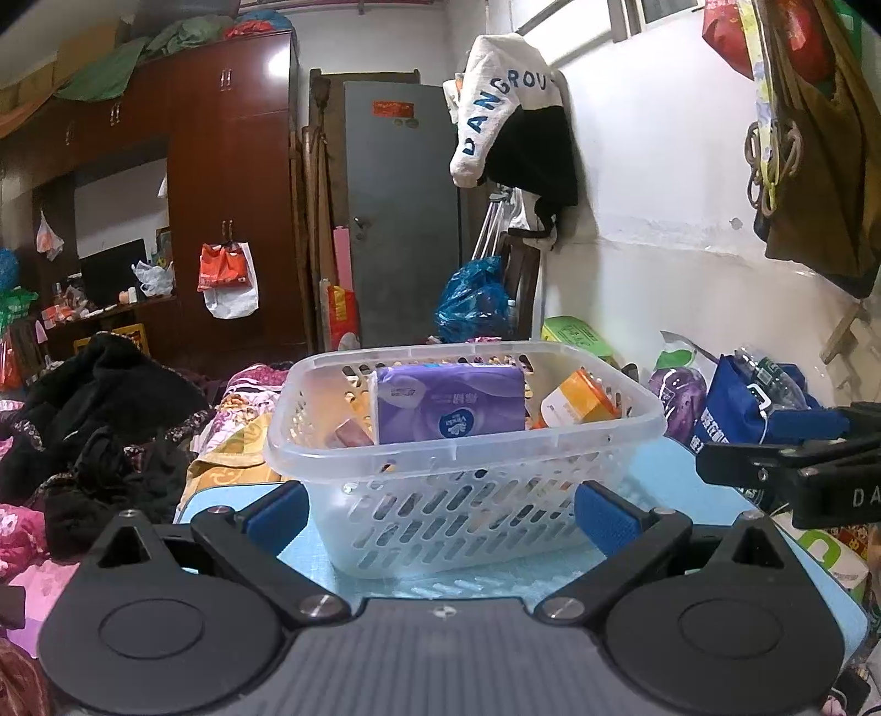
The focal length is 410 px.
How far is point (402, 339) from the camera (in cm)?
275.0
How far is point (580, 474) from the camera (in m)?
0.272
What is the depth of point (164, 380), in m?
1.108
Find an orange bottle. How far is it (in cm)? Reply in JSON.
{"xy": [578, 398], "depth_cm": 32.1}
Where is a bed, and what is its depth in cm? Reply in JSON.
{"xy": [240, 424], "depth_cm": 96.3}
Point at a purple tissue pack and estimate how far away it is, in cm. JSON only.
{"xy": [449, 405], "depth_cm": 30.6}
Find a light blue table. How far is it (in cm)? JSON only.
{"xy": [656, 474], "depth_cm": 39.9}
